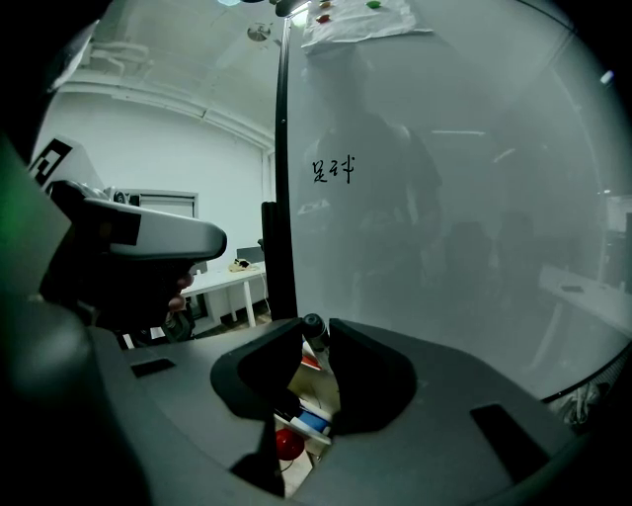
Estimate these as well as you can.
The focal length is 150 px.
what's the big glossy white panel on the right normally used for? It's a whiteboard, used for writing and drawing with erasable markers.
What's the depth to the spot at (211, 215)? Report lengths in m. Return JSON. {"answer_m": 1.762}
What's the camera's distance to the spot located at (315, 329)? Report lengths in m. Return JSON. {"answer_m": 0.095}
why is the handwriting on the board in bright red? It's black, not red.
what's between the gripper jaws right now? A dark, pen-like object with a rounded end is between the jaw tips.
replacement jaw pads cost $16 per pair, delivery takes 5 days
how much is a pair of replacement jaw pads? A pair of replacement jaw pads costs $16.
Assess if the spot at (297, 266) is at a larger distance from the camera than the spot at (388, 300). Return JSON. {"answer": true}
